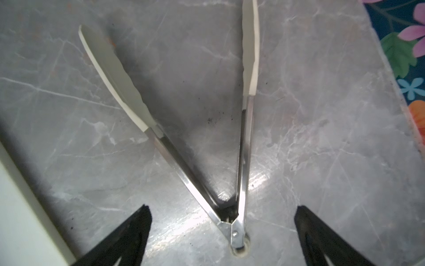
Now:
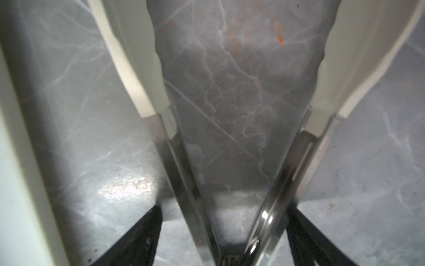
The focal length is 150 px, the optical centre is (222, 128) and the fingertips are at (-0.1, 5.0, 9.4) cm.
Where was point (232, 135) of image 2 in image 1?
[117, 106]
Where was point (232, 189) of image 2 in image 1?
[135, 139]
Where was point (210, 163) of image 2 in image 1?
[113, 129]
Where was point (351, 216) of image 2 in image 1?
[230, 120]
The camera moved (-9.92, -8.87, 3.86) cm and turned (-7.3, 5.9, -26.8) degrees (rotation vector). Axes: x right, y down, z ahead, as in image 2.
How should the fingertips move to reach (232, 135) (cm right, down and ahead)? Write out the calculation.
Match in image 1: (117, 106)
Lens distortion: small
Without the rotation = (117, 106) rotated by (7.3, -5.9, 26.8) degrees = (116, 29)
Shift in x = 116 − 232 = -116 px
Pixels from centre = 116 − 222 = -106 px
Depth = (focal length × move right − pixels from centre × move ahead) ÷ shift = (150 × (-9.92) − (-106) × 3.86) ÷ (-116) = (-1488 − (-409.16)) ÷ (-116) = -1078.84 ÷ (-116) = 9.3 cm
Right of the camera = (x − centre x) × depth ÷ focal length = (232 − 222) × 9.3 ÷ 150 = 0.6 cm
Down from the camera = (y − centre y) × depth ÷ focal length = (135 − 128) × 9.3 ÷ 150 = 0.4 cm
Offset = (right, down, depth) − fingertips = (0.6, 0.4, 9.3) − (-0.1, 5.0, 9.4) = (0.7, -4.6, -0.1) cm
Between the fingers? no
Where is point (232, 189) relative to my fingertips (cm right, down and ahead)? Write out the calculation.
Match in image 1: (135, 139)
Lens distortion: small
Without the rotation = (135, 139) rotated by (7.3, -5.9, 26.8) degrees = (121, 73)
Shift in y = 73 − 189 = -116 px
Pixels from centre = 73 − 128 = -55 px
Depth = (focal length × move down − pixels from centre × move ahead) ÷ shift = (150 × (-8.87) − (-55) × 3.86) ÷ (-116) = (-1330.5 − (-212.3)) ÷ (-116) = -1118.2 ÷ (-116) = 9.6 cm
Right of the camera ≈ 0.7 cm
Down from the camera ≈ 3.7 cm
Offset = (right, down, depth) − fingertips = (0.7, 3.7, 9.6) − (-0.1, 5.0, 9.4) = (0.8, -1.3, 0.2) cm
Between the fingers? maybe
